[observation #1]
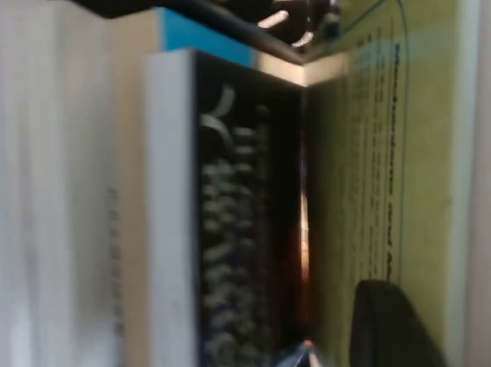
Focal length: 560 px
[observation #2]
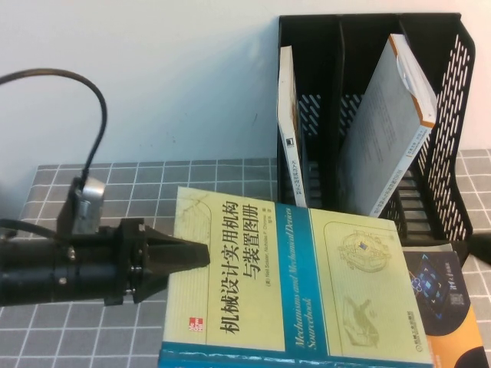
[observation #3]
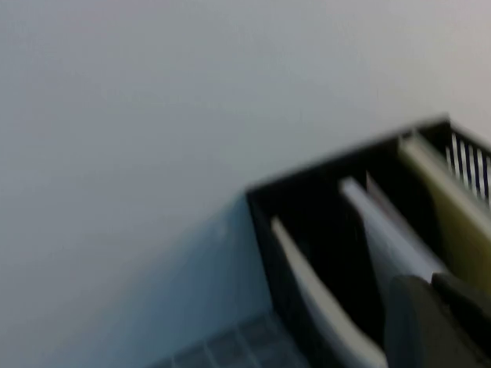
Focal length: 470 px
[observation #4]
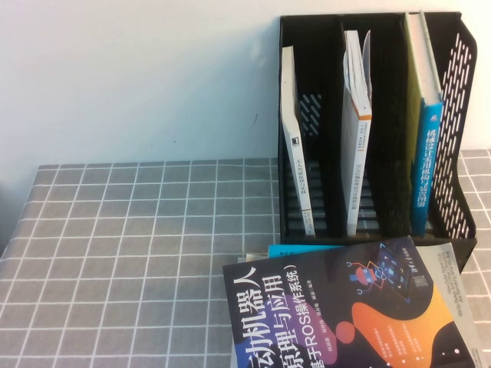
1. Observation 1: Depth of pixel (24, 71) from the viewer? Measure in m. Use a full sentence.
Seen from the camera, pixel (24, 71) lies at a depth of 0.194 m.
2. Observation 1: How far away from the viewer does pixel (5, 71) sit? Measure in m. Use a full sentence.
Looking through the camera, pixel (5, 71) is about 0.194 m away.
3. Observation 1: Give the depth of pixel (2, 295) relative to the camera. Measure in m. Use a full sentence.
Pixel (2, 295) has a depth from the camera of 0.198 m.
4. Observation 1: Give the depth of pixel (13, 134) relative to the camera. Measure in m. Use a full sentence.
The estimated depth of pixel (13, 134) from the camera is 0.195 m.
